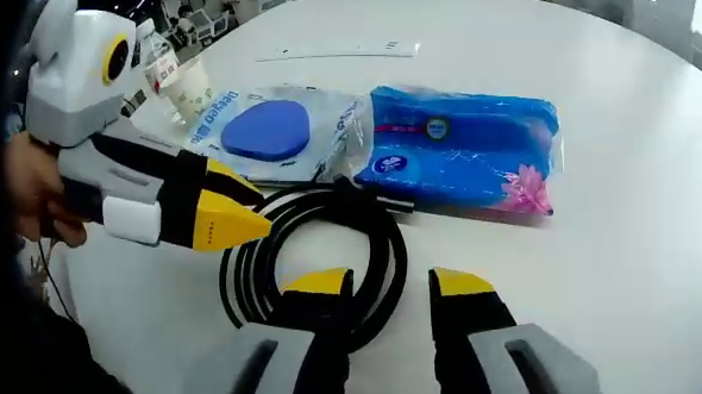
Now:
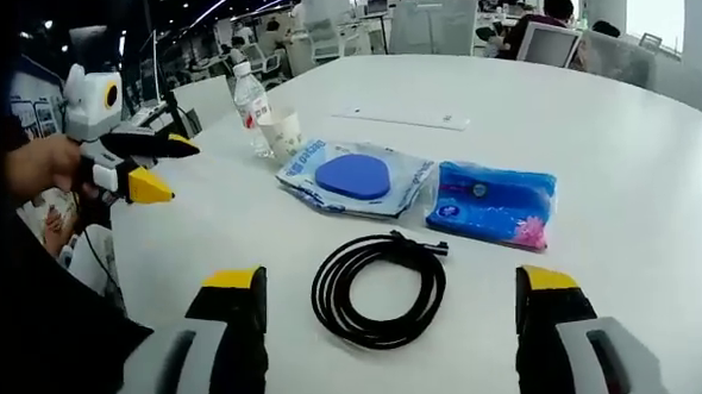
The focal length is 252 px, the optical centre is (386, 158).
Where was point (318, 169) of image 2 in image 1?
[225, 128]
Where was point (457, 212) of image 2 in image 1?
[404, 165]
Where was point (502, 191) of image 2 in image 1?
[474, 127]
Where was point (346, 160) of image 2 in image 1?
[259, 110]
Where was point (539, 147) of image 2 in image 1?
[516, 72]
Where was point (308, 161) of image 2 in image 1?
[216, 120]
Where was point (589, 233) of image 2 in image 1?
[600, 189]
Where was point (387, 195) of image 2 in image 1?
[304, 151]
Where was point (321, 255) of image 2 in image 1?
hidden
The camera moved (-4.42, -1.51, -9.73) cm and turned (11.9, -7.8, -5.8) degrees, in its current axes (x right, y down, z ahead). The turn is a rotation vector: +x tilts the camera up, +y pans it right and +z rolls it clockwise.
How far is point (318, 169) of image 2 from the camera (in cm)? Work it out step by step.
In image 1: (225, 128)
Lens distortion: too large to triangulate
Estimated depth: about 36.4 cm
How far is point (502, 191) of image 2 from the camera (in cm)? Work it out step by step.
In image 1: (474, 127)
Lens distortion: too large to triangulate
Estimated depth: about 25.1 cm
